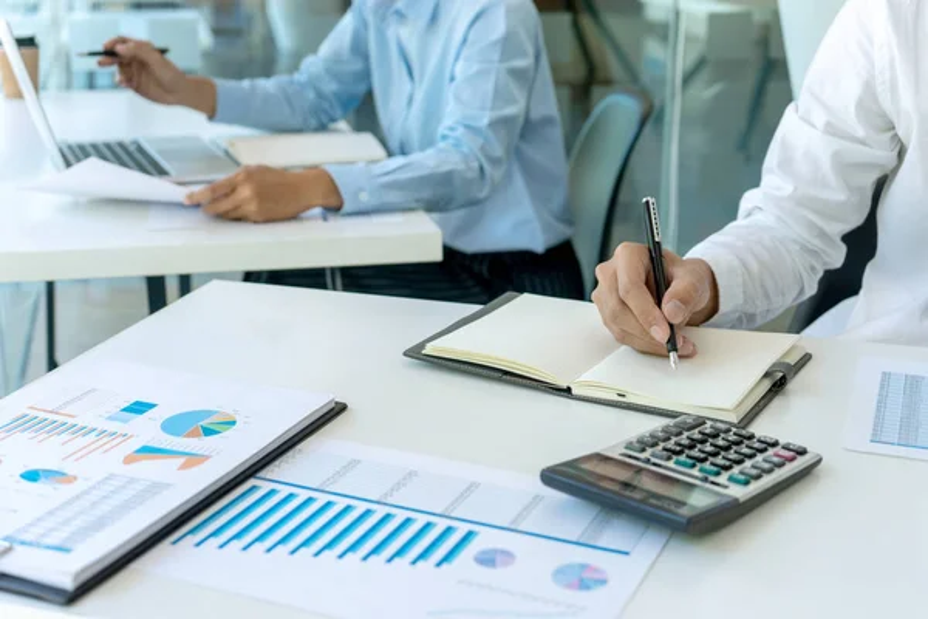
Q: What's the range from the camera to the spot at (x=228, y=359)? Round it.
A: Somewhere near 56 inches.
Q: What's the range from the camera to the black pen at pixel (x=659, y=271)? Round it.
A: Somewhere near 56 inches.
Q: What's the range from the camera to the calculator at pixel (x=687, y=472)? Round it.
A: Somewhere near 47 inches.
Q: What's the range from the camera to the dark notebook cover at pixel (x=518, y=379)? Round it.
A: Somewhere near 54 inches.
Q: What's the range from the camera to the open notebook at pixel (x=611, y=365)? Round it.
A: Somewhere near 54 inches.
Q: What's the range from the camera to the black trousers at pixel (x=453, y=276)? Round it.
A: Somewhere near 91 inches.
